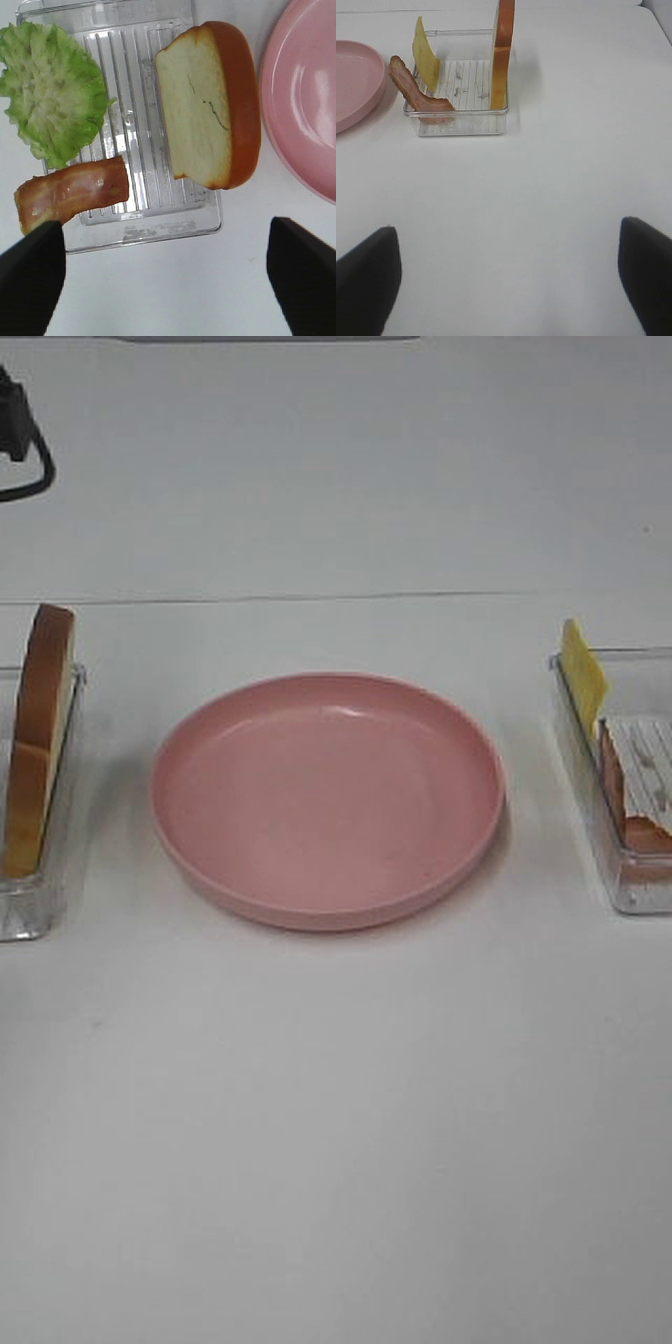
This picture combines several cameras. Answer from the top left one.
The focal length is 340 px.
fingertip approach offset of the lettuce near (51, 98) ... 7 inches.
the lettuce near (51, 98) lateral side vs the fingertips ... Left.
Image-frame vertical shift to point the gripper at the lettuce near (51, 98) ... Up.
